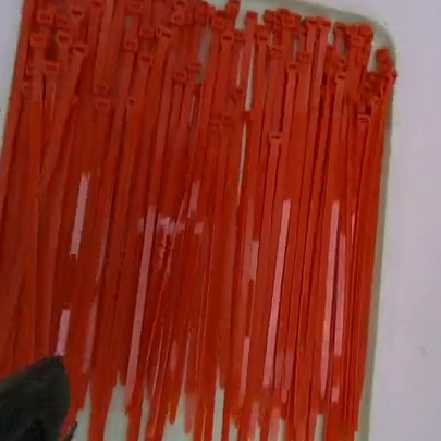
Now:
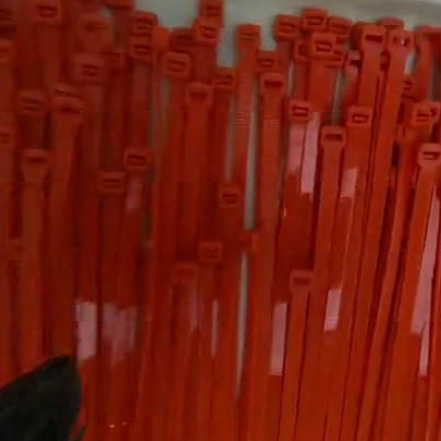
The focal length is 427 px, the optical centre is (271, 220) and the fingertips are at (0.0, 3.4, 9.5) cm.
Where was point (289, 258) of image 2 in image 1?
[269, 123]
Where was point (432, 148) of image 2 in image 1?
[342, 74]
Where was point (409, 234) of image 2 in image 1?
[332, 117]
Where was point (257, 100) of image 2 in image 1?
[254, 47]
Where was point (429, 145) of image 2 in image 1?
[341, 72]
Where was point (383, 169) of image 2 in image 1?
[318, 85]
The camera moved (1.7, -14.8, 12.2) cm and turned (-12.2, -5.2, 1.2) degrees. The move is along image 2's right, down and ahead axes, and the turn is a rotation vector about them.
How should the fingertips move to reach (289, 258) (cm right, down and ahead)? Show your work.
Match in image 1: (269, 123)
Lens distortion: small
Without the rotation = (269, 123) rotated by (12.2, 5.2, -1.2) degrees = (306, 20)
Parallax in y = 20 - 258 = -238 px
Pixels from centre = 20 - 220 = -200 px
Depth = (focal length * move down - pixels from centre * move ahead) / parallax = (427 * (-14.8) - (-200) * 12.2) / (-238) = (-6319.6 - (-2440)) / (-238) = -3879.6 / (-238) = 16.3 cm
Right of the camera = (x - centre x) * depth / focal length = (289 - 271) * 16.3 / 427 = 0.7 cm
Down from the camera = (y - centre y) * depth / focal length = (258 - 220) * 16.3 / 427 = 1.5 cm
Offset = (right, down, depth) - fingertips = (0.7, 1.5, 16.3) - (0.0, 3.4, 9.5) = (0.7, -1.9, 6.8) cm
Between the fingers? no
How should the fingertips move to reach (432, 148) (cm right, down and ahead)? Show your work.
Match in image 1: (342, 74)
Lens distortion: small
Without the rotation = (342, 74) rotated by (12.2, 5.2, -1.2) degrees = (388, -44)
Parallax in y = -44 - 148 = -192 px
Pixels from centre = -44 - 220 = -264 px
Depth = (focal length * move down - pixels from centre * move ahead) / parallax = (427 * (-14.8) - (-264) * 12.2) / (-192) = (-6319.6 - (-3220.8)) / (-192) = -3098.8 / (-192) = 16.1 cm
Right of the camera = (x - centre x) * depth / focal length = (432 - 271) * 16.1 / 427 = 6.1 cm
Down from the camera = (y - centre y) * depth / focal length = (148 - 220) * 16.1 / 427 = -2.7 cm
Offset = (right, down, depth) - fingertips = (6.1, -2.7, 16.1) - (0.0, 3.4, 9.5) = (6.1, -6.1, 6.6) cm
Between the fingers? no
